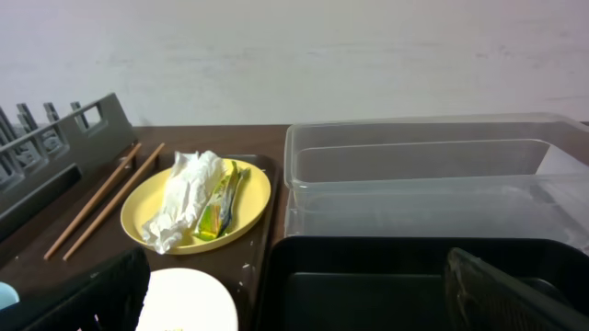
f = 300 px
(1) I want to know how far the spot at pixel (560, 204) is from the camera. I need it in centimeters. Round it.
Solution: 26 cm.
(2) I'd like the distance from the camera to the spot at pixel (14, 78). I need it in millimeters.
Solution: 631 mm.
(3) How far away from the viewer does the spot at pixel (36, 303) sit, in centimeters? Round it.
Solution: 6 cm.
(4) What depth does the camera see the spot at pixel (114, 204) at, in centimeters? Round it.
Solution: 39 cm.
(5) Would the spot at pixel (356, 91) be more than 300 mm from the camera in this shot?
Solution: Yes.
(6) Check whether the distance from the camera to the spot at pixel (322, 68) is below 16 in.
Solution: No.
